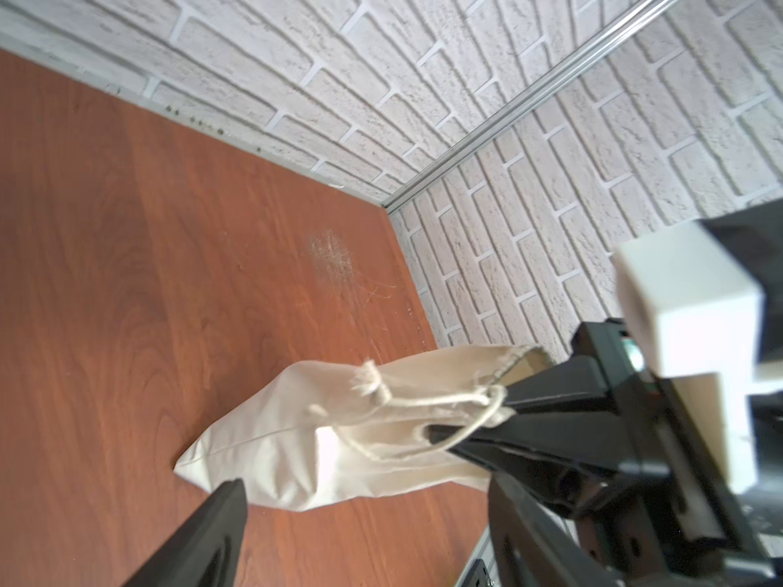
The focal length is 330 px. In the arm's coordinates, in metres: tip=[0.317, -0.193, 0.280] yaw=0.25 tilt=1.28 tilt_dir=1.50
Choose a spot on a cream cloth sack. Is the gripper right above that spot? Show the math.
Cream cloth sack: pixel (322, 441)
Where the gripper would land: (100, 547)
Error right in the picture: about 0.055 m
Error up in the picture: about 0.044 m
Picture right, in the arm's axes = (cos(yaw), sin(yaw)) = (cos(0.25), sin(0.25)) = (0.969, 0.247)
Picture up, in the arm's axes = (-sin(yaw), cos(yaw)) = (-0.247, 0.969)
Move = error right * picture right + error up * picture up = 0.055 * (0.969, 0.247) + 0.044 * (-0.247, 0.969) = (0.042, 0.056) m
Goal = tip + move = (0.317, -0.193) + (0.042, 0.056) = (0.359, -0.137) m
Distance to move = sqrt(0.042^2 + 0.056^2) = 0.070 m
Lined up (within 0.02 m)? 0.070 >= 0.02, so no
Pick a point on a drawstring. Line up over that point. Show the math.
Drawstring: pixel (489, 396)
Where the gripper would land: (100, 547)
Error right in the picture: about 0.057 m
Error up in the picture: about 0.039 m
Picture right, in the arm's axes = (cos(yaw), sin(yaw)) = (cos(0.25), sin(0.25)) = (0.969, 0.247)
Picture up, in the arm's axes = (-sin(yaw), cos(yaw)) = (-0.247, 0.969)
Move = error right * picture right + error up * picture up = 0.057 * (0.969, 0.247) + 0.039 * (-0.247, 0.969) = (0.046, 0.052) m
Goal = tip + move = (0.317, -0.193) + (0.046, 0.052) = (0.363, -0.141) m
Distance to move = sqrt(0.046^2 + 0.052^2) = 0.069 m
Lined up already (within 0.02 m)? 0.069 >= 0.02, so no
